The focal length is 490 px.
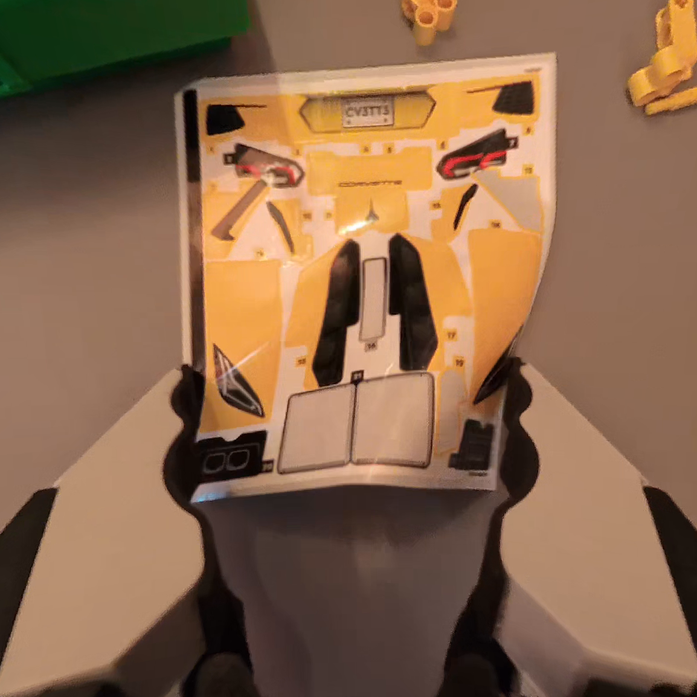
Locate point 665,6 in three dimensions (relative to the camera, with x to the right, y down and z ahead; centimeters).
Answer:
(10.4, -10.9, 17.2)

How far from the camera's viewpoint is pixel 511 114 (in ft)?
0.553

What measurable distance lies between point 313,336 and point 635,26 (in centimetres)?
14.9

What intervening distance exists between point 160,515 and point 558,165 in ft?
0.517

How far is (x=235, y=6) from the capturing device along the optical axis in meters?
0.138

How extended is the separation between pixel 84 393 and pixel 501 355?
12.8 centimetres

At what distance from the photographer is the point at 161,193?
16.4 centimetres

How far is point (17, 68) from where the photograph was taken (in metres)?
0.138

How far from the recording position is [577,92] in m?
0.170

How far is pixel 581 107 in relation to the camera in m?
0.169

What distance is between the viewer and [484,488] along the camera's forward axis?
140 mm

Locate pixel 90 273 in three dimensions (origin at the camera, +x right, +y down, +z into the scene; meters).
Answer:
(-0.081, -0.022, 0.159)

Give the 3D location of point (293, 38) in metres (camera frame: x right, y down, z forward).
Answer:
(-0.018, -0.099, 0.175)

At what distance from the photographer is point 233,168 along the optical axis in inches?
6.52

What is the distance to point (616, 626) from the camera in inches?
2.36
